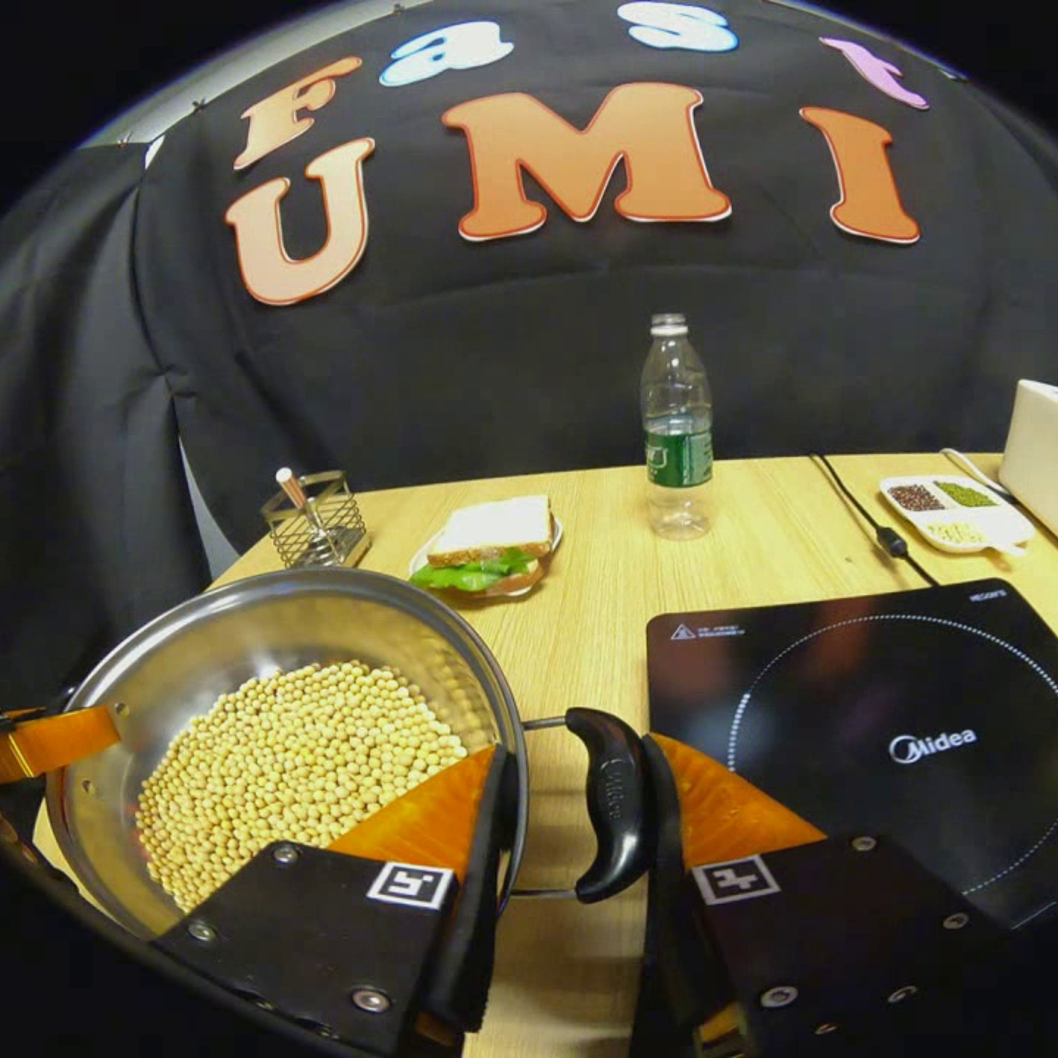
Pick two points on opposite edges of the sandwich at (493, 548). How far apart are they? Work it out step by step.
Actual span ≈ 12.4 cm
Endpoints: (426, 561), (553, 538)
Span in pixels = √((553 − 426)² + (561 − 538)²) = 129 px
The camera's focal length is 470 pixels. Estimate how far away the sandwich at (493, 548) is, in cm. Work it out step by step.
Depth = focal length × actual span / span in pixels = 470 × 12.4 / 129 = 45.2 cm
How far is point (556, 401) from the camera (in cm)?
64.2
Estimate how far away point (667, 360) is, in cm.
36.8
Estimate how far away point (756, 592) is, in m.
0.36
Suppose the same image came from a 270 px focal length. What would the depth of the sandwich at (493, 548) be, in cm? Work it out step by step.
Depth = focal length × actual span / span in pixels = 270 × 12.4 / 129 = 26.0 cm
